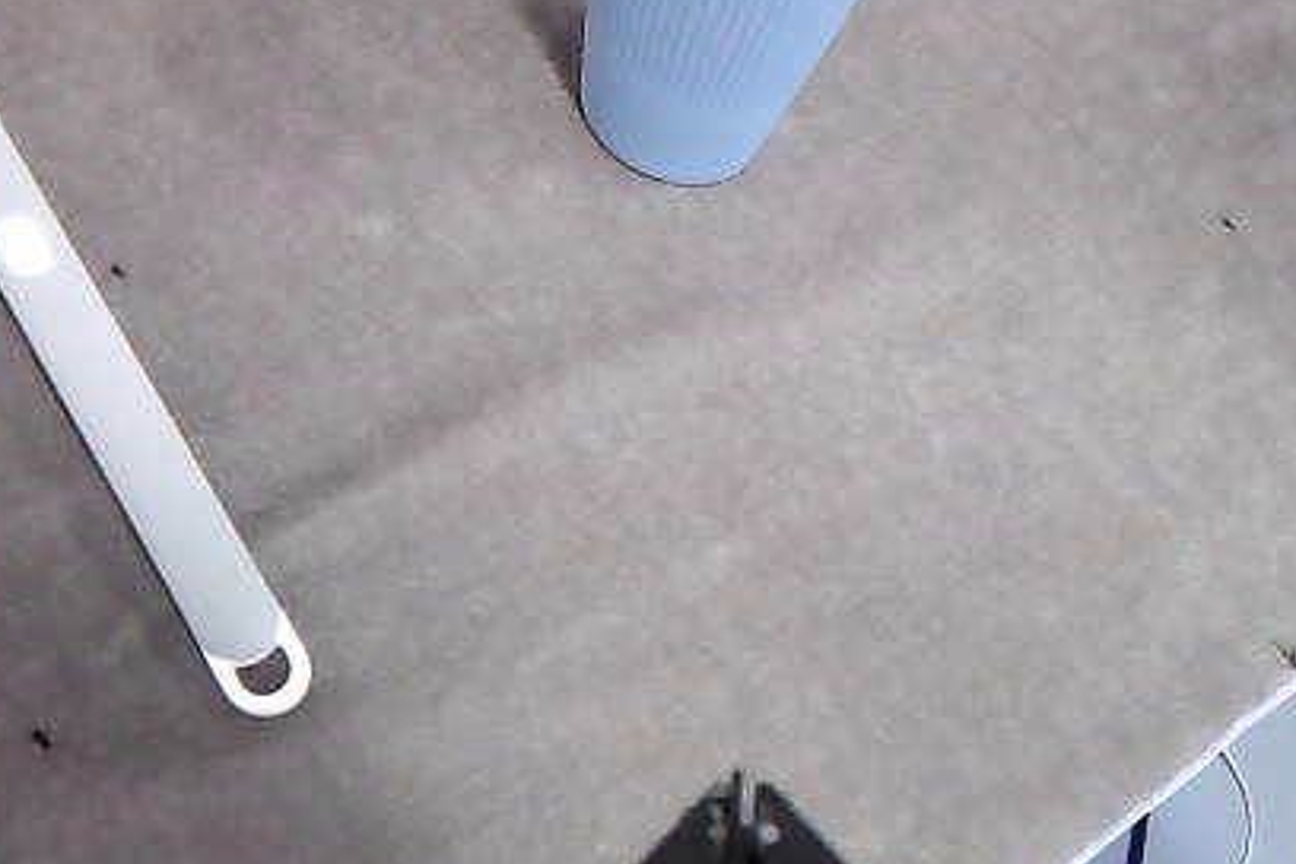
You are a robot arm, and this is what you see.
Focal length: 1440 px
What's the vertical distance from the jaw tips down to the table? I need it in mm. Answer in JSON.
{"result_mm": 189}
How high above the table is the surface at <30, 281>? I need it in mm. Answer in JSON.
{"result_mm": 18}
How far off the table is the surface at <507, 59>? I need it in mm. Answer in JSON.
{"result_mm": 0}
